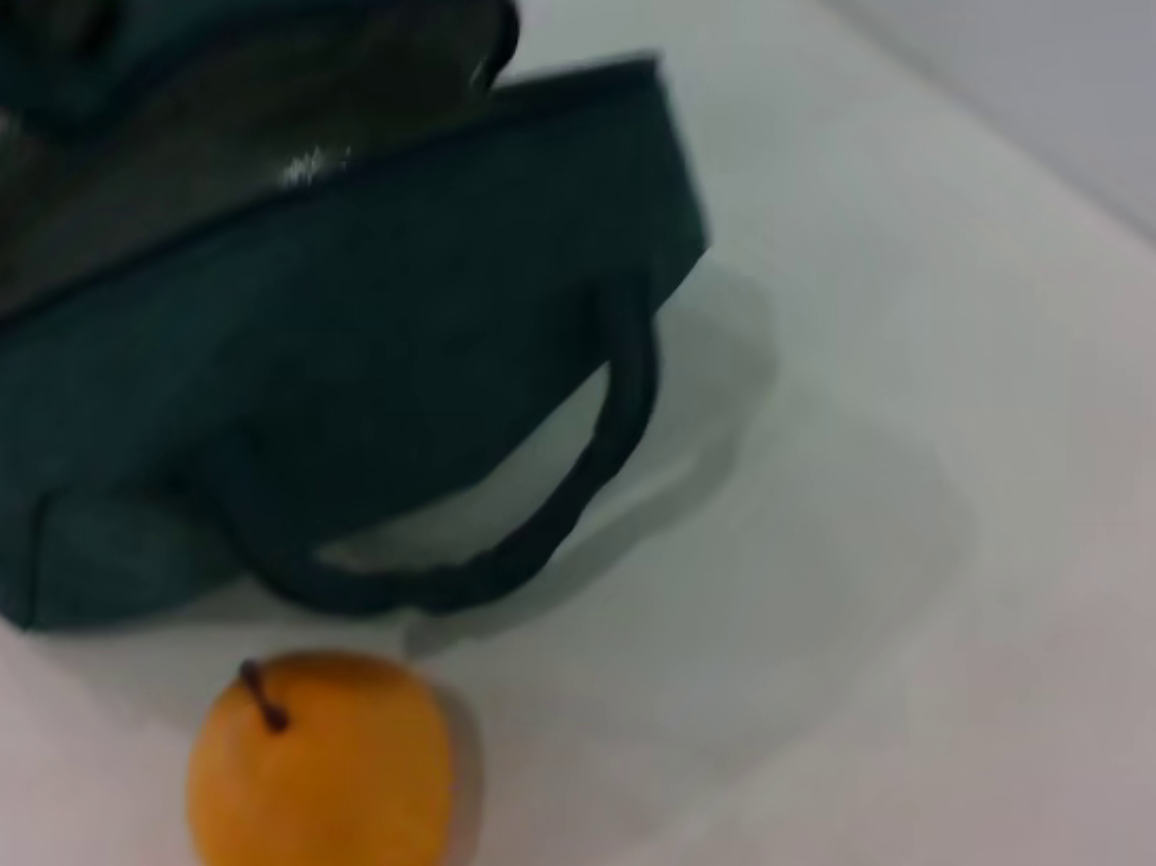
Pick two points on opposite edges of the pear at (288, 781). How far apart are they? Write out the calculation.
Actual span ≈ 6.9 cm
Edges: (187, 781), (452, 781)
Span in pixels = 452 − 187 = 265 px
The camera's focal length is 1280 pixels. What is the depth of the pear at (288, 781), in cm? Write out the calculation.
Distance = focal length × actual span / span in pixels = 1280 × 6.9 / 265 = 33.3 cm
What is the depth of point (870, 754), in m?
0.373
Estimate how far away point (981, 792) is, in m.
0.365
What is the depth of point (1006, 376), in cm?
45.8
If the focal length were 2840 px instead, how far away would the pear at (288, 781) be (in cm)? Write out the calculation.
Distance = focal length × actual span / span in pixels = 2840 × 6.9 / 265 = 73.9 cm
